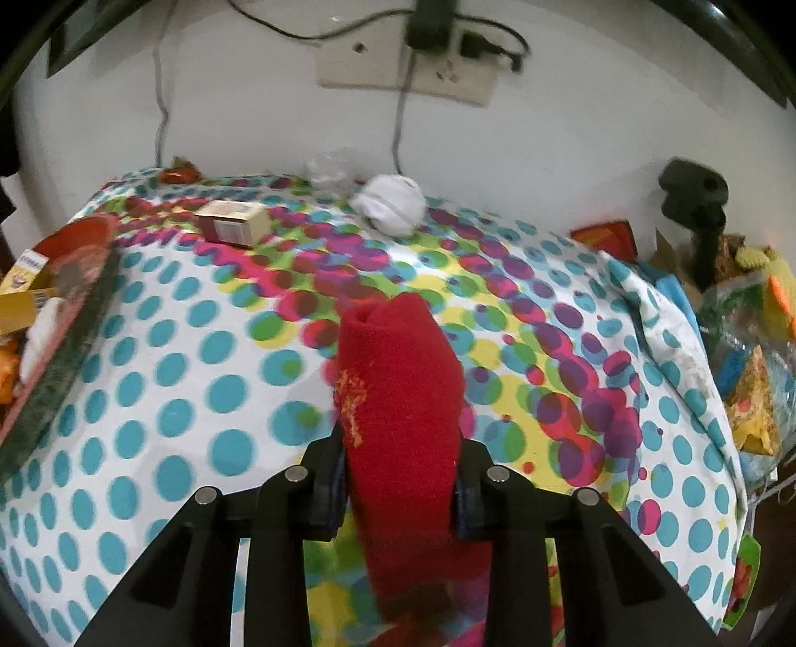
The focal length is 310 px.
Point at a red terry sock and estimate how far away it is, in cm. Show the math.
Location: (399, 389)
Edges: (347, 453), (459, 435)
Span in the image = √((459 - 347)² + (453 - 435)²) = 113 px
Real span ≈ 3.2 cm
Depth = focal length × real span / span in the image = 310 × 3.2 / 113 = 8.8 cm
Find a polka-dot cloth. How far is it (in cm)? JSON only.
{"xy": [205, 376], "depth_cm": 14.5}
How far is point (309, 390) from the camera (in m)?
0.150
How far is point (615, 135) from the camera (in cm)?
19.3
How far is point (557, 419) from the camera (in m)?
0.151
